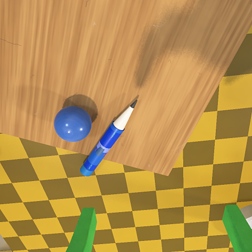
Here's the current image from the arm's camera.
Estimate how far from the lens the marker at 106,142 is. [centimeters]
It's 25.3 centimeters away.
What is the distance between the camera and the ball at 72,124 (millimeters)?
It's 219 millimeters away.
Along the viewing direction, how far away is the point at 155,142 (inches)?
Close to 10.7 inches.
